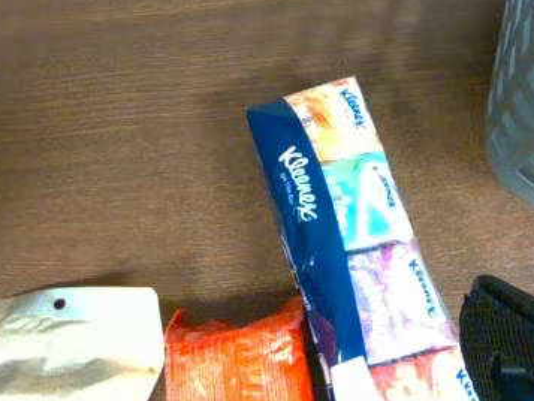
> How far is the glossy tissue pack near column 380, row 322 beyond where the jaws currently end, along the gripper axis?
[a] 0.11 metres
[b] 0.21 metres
[a] 0.11 metres
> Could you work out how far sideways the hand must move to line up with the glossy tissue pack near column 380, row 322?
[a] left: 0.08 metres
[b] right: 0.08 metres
[b] right: 0.08 metres
